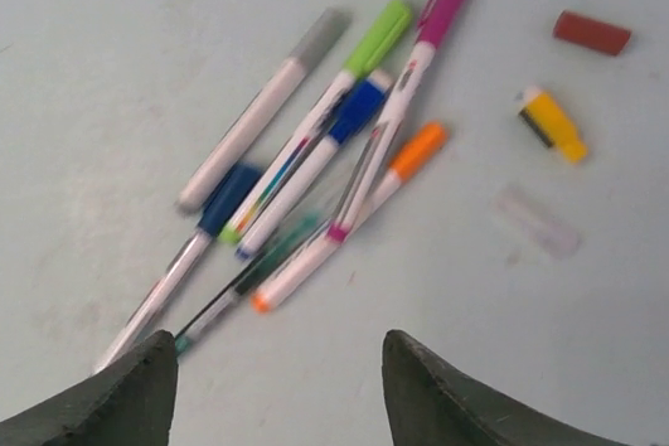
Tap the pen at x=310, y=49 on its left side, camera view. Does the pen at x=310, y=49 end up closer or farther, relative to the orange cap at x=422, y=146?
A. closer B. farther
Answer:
A
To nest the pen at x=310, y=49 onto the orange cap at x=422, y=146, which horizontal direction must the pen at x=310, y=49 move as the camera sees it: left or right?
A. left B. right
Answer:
B
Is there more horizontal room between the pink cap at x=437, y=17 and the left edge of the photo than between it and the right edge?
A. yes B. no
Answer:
A
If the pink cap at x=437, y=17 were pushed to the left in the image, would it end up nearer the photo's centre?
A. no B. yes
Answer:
B
